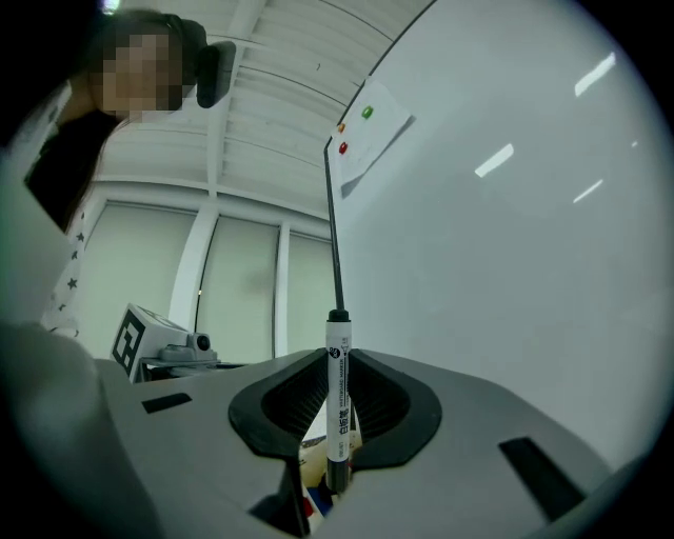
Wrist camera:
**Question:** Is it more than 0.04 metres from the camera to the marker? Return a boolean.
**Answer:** true

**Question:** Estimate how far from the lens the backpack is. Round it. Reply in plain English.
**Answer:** I can't find the backpack in this picture.

